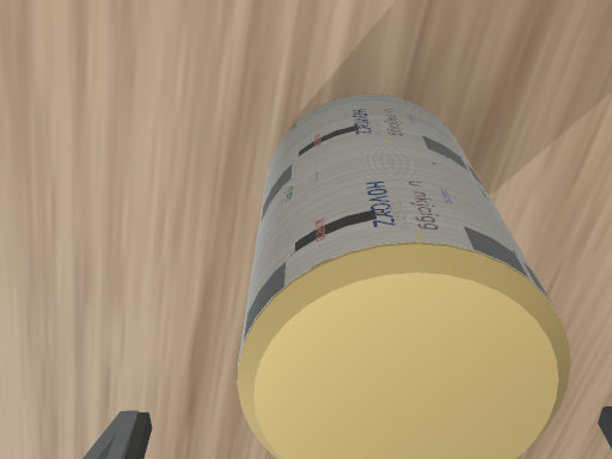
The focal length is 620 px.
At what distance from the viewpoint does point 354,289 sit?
0.12m

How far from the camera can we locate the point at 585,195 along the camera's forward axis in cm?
23.3

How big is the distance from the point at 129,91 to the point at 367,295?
133 mm

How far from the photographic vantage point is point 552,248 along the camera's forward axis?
0.24 meters

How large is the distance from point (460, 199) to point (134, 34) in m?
0.12

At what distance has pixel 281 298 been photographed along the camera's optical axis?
12.7cm

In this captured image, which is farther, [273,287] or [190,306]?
[190,306]

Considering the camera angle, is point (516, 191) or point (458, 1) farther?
point (516, 191)

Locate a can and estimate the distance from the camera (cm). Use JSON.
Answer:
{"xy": [392, 299], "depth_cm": 12.3}

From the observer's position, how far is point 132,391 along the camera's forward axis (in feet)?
0.92

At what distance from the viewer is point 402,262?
0.395 feet

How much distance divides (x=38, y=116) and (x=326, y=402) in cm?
15.1

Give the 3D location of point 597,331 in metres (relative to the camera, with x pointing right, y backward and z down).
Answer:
(0.124, -0.264, 0.043)

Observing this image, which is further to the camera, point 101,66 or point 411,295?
point 101,66

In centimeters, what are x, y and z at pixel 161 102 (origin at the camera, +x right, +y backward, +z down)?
(-5.0, -21.7, -4.4)

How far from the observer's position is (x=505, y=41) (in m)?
0.21

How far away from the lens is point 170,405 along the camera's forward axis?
0.937 feet

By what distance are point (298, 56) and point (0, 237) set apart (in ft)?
0.45
